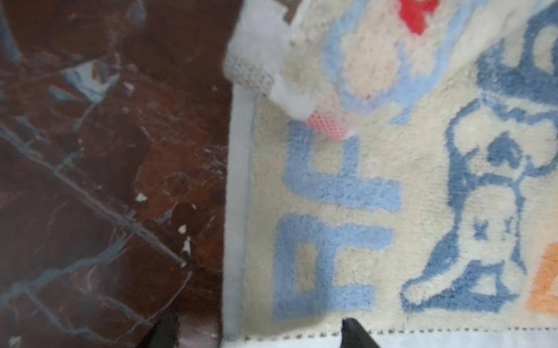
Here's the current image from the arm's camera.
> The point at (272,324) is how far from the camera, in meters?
I'd estimate 0.101 m.
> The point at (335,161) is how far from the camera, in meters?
I'd estimate 0.090 m.
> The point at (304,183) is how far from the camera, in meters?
I'd estimate 0.089 m.
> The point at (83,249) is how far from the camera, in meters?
I'd estimate 0.081 m.
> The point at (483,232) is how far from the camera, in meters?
I'd estimate 0.114 m.
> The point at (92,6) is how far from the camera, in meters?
I'd estimate 0.069 m.
